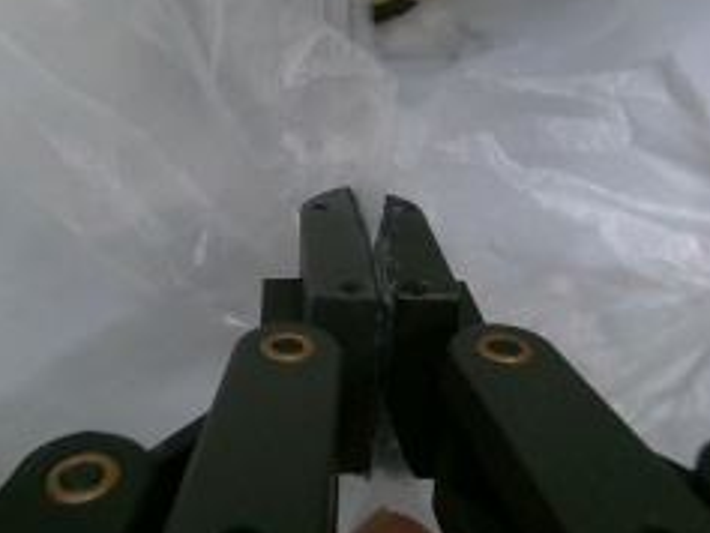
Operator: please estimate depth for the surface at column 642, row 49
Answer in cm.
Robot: 16.3 cm
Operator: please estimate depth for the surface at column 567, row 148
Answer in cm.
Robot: 14.6 cm
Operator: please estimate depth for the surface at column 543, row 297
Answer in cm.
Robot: 12.6 cm
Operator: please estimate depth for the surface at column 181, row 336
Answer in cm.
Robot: 10.8 cm
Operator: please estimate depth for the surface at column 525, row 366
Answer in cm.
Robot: 7.1 cm
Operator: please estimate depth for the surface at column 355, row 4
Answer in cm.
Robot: 15.2 cm
